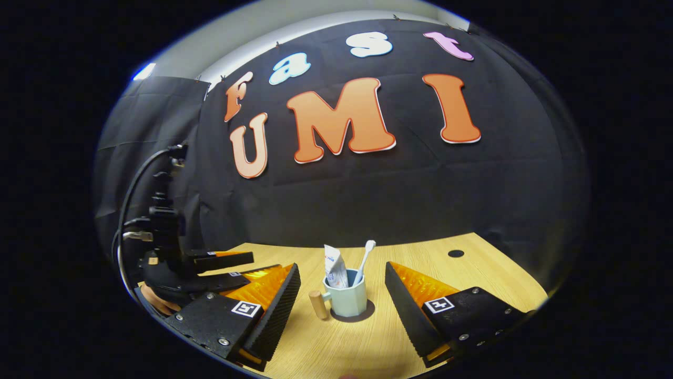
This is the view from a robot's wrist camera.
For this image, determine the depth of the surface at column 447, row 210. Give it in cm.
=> Estimated at 48.7 cm.
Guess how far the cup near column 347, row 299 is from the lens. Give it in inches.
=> Estimated at 9.8 in.
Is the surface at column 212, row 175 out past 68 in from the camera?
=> no
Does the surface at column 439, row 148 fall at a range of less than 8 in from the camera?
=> no
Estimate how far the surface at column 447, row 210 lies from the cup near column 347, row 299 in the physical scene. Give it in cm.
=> My estimate is 45.5 cm.
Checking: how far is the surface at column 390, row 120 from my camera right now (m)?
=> About 0.466 m.
